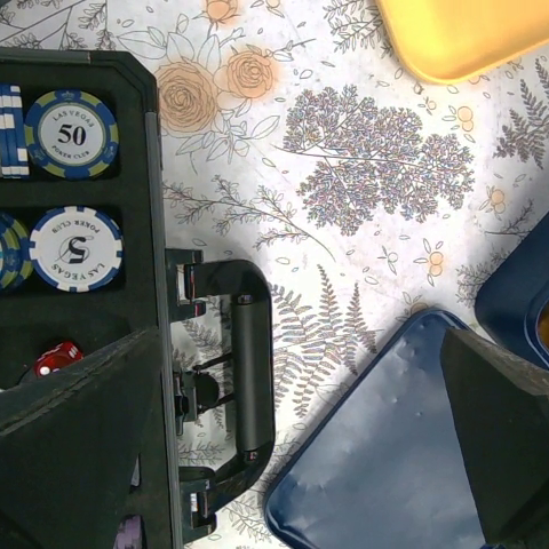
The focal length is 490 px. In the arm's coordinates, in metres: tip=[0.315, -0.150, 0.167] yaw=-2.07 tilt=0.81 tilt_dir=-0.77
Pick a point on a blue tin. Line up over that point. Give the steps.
Blue tin: at (515, 300)
Where the gripper would land: (242, 290)
Gap right in the picture ≈ 0.167 m
Gap up in the picture ≈ -0.009 m
Picture right, in the arm's axes = (cos(yaw), sin(yaw)) = (cos(-2.07), sin(-2.07)) = (-0.479, -0.878)
Picture up, in the arm's axes = (-sin(yaw), cos(yaw)) = (0.878, -0.479)
Move = gap right · picture right + gap up · picture up = 0.167 · (-0.479, -0.878) + (-0.009) · (0.878, -0.479) = (-0.088, -0.142) m
Goal = tip + move = (0.315, -0.150) + (-0.088, -0.142) = (0.227, -0.292) m
Length of the move = √((-0.088)² + (-0.142)²) = 0.167 m
Already lined up (within 0.02 m)? 0.167 ≥ 0.02, so no
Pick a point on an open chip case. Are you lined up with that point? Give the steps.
Open chip case: at (150, 172)
Where the gripper would land: (242, 290)
Gap right in the picture ≈ -0.047 m
Gap up in the picture ≈ 0.061 m
Picture right, in the arm's axes = (cos(yaw), sin(yaw)) = (cos(-2.07), sin(-2.07)) = (-0.479, -0.878)
Picture up, in the arm's axes = (-sin(yaw), cos(yaw)) = (0.878, -0.479)
Move = gap right · picture right + gap up · picture up = -0.047 · (-0.479, -0.878) + 0.061 · (0.878, -0.479) = (0.076, 0.012) m
Goal = tip + move = (0.315, -0.150) + (0.076, 0.012) = (0.391, -0.138) m
Length of the move = √(0.076² + 0.012²) = 0.077 m
Lined up (within 0.02 m)? 0.077 ≥ 0.02, so no
